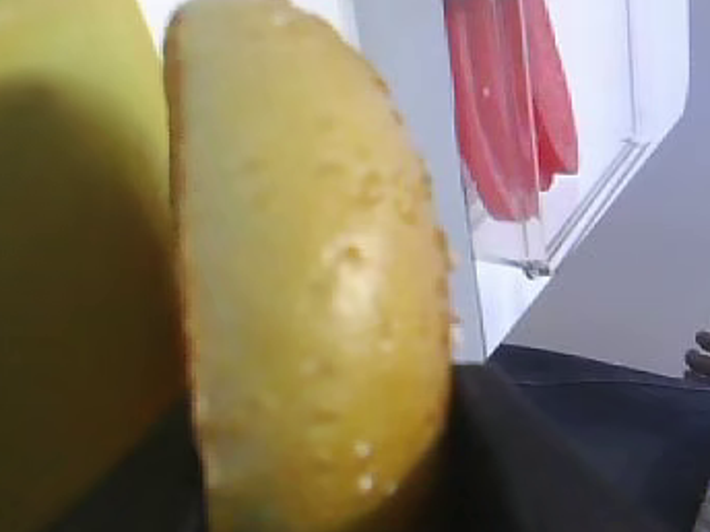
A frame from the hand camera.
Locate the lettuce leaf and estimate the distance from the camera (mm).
I'd need a view that shows the lettuce leaf, and this one doesn't.
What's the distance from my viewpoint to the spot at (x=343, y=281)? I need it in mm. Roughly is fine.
About 91 mm.
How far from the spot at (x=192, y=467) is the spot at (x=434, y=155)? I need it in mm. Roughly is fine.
About 226 mm.
